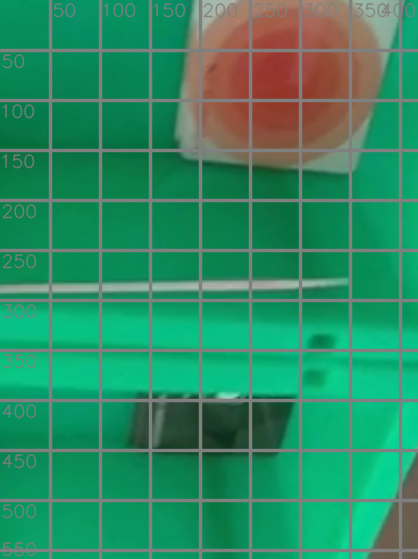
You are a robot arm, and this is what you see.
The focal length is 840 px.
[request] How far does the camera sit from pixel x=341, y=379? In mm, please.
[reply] around 204 mm
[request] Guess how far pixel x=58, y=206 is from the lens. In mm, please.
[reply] around 221 mm
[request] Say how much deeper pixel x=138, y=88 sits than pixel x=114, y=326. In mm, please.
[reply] around 50 mm
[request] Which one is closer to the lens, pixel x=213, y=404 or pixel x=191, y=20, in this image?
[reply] pixel x=191, y=20
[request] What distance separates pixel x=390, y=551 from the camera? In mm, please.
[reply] around 385 mm
